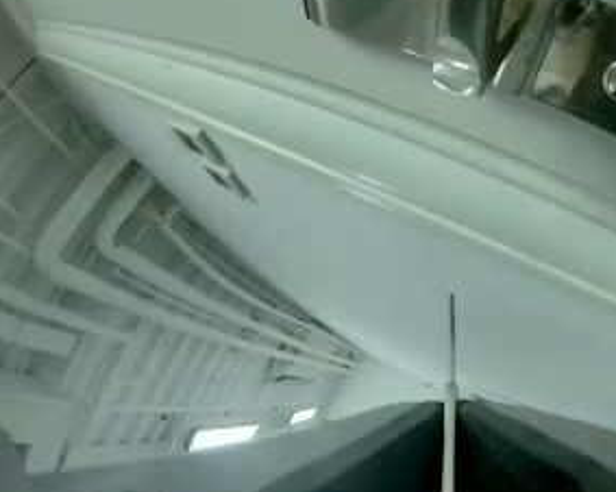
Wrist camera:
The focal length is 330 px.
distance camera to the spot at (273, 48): 26.1 centimeters
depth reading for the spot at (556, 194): 18.4 centimeters
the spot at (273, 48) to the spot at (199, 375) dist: 306.1 centimeters
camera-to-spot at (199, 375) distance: 289.8 centimeters
